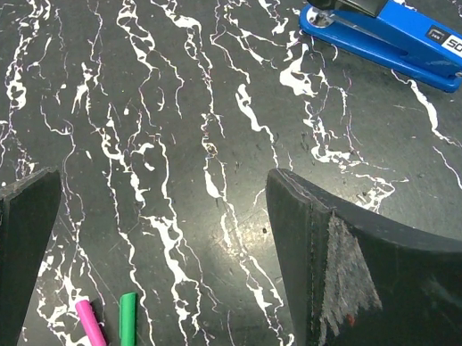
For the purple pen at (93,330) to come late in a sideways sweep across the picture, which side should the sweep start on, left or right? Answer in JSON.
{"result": "right"}

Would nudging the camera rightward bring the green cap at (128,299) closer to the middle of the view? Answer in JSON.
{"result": "no"}

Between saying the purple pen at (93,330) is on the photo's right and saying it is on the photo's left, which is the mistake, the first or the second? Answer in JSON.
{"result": "the first"}

